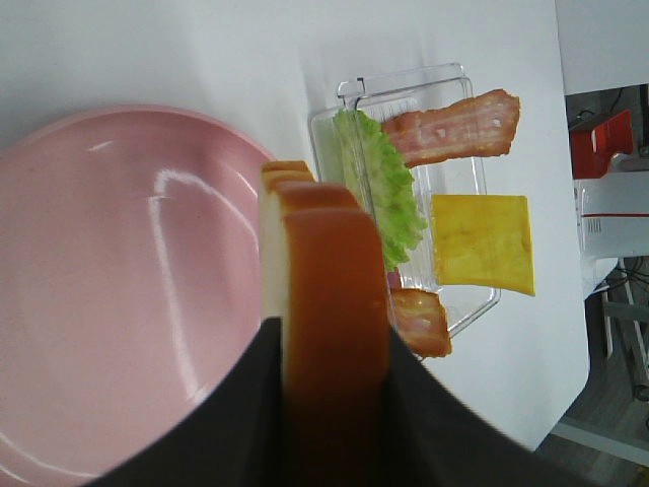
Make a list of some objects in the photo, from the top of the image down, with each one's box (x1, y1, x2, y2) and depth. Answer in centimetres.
- clear plastic container: [310, 63, 500, 336], 39.4 cm
- bacon strip: [382, 89, 520, 167], 38.8 cm
- pink plate: [0, 106, 271, 487], 25.9 cm
- green lettuce leaf: [334, 110, 427, 271], 31.1 cm
- yellow cheese slice: [431, 195, 535, 295], 41.6 cm
- bacon strip: [390, 288, 451, 357], 32.2 cm

